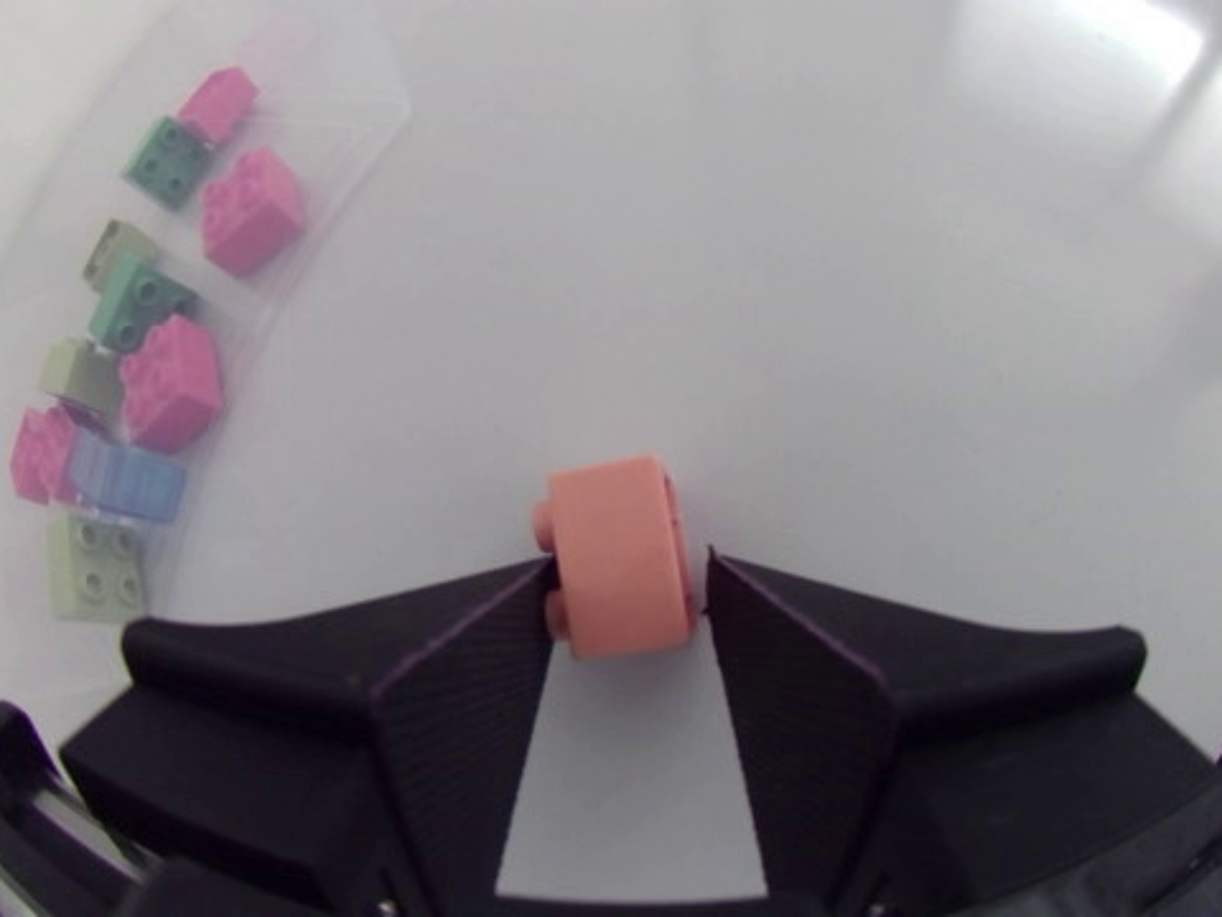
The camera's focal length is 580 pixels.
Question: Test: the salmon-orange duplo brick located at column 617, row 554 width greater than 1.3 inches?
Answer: no

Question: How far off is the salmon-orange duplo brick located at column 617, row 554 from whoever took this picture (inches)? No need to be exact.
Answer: 4 inches

